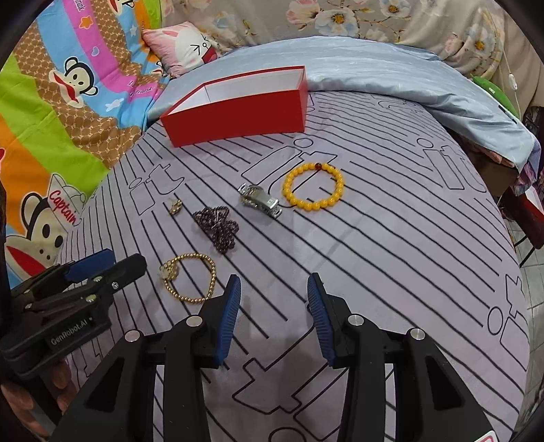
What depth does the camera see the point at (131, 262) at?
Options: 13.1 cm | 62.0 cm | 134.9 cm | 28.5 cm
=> 13.1 cm
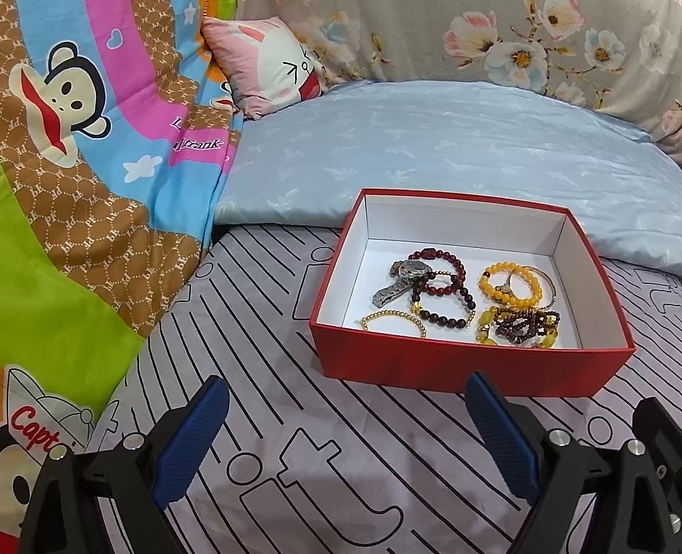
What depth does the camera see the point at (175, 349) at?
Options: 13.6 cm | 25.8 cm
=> 25.8 cm
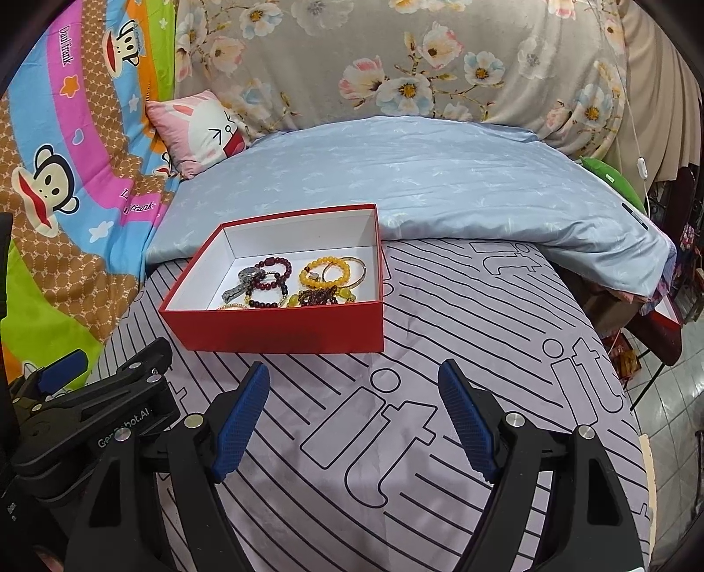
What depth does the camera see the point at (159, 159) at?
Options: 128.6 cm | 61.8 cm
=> 61.8 cm
